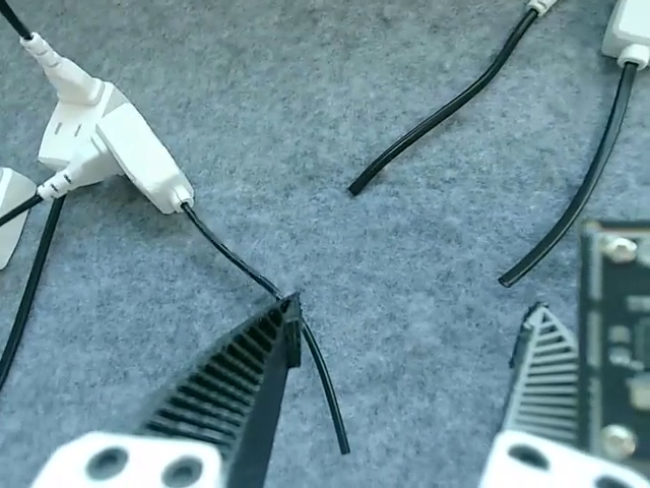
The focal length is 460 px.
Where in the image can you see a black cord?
(330, 397)

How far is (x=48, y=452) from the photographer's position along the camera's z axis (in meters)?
0.195

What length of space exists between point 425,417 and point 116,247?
16.5 cm

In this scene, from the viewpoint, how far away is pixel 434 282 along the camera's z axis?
0.202 metres

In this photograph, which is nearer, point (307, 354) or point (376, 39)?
point (307, 354)

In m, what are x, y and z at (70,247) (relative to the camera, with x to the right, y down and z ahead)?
(-0.128, 0.001, 0.232)

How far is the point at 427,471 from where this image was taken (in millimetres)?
174

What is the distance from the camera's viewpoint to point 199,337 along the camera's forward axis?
0.673 feet

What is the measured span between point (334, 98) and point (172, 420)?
0.657 ft

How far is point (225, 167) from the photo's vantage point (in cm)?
23.9

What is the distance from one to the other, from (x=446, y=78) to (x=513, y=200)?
78 mm

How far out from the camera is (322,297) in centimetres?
20.5

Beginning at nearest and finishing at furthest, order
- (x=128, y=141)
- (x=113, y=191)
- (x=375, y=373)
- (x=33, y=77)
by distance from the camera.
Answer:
(x=375, y=373)
(x=128, y=141)
(x=113, y=191)
(x=33, y=77)

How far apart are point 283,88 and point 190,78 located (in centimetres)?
5.7

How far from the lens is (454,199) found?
0.216m

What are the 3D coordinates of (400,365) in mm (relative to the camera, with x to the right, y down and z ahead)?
(31, 49, 190)

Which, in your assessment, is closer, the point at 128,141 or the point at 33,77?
the point at 128,141

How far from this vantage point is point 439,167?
224mm
